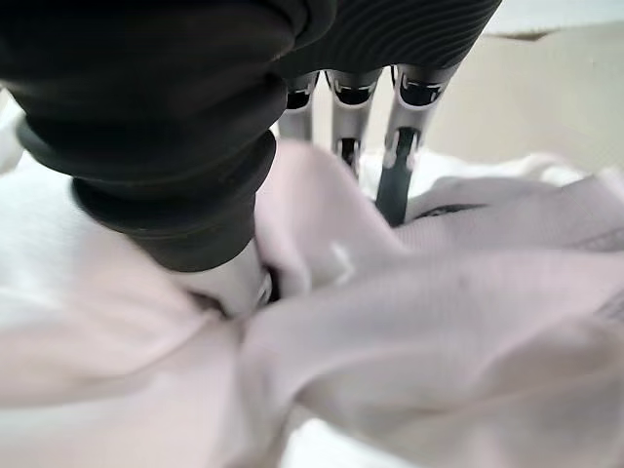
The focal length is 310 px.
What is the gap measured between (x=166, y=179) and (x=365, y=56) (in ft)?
0.200

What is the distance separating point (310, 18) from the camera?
2.29 inches

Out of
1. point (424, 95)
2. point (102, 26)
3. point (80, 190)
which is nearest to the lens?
point (102, 26)

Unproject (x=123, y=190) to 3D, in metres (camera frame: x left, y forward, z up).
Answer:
(0.032, 0.056, 0.011)

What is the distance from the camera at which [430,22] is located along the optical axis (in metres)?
0.071

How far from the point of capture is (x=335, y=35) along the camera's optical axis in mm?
71

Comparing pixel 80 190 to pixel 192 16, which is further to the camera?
pixel 80 190

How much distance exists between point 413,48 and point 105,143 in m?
0.075

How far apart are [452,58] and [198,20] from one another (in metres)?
0.080

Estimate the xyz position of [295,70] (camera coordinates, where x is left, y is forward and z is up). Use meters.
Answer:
(0.001, 0.078, 0.045)

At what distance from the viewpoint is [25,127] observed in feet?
0.145

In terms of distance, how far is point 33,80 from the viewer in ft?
0.118

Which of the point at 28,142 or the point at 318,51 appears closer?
the point at 28,142

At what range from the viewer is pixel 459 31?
7.5 centimetres

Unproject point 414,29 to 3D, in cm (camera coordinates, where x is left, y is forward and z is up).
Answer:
(-2.7, 7.2, 5.1)

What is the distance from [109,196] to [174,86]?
0.028 m

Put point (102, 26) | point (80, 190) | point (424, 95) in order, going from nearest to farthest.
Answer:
1. point (102, 26)
2. point (80, 190)
3. point (424, 95)

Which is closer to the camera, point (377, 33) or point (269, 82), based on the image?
point (269, 82)

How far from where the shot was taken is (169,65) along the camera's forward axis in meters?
0.038

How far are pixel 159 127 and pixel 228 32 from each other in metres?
0.016

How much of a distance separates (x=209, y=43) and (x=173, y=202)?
29 millimetres

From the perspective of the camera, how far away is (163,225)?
59mm

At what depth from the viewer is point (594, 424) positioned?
0.069 metres
